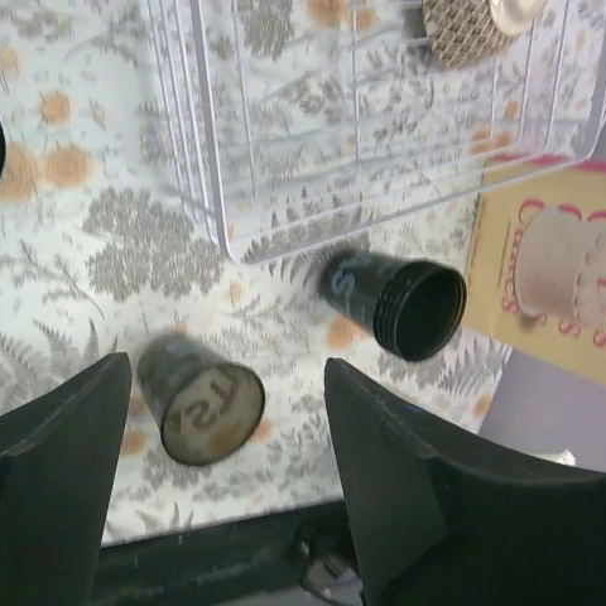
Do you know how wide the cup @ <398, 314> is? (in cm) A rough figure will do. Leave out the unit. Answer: 7
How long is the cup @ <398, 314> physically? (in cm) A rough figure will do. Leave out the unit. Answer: 13
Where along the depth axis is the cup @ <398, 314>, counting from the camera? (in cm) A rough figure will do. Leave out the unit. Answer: 40
